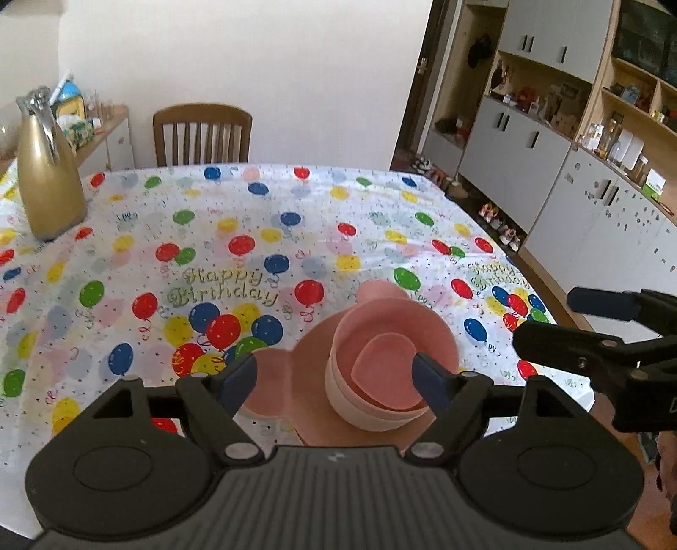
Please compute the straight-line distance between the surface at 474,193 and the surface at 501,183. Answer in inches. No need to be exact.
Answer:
The distance is about 16 in.
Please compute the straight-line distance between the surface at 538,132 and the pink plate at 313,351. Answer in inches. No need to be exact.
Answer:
The distance is about 96 in.
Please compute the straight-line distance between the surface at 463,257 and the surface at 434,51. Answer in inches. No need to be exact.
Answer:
The distance is about 124 in.
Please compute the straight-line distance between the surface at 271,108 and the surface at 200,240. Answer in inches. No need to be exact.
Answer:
The distance is about 40 in.
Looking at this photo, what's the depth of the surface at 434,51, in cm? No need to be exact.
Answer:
254 cm from the camera.
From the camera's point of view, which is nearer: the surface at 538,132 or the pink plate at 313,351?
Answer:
Closer: the pink plate at 313,351
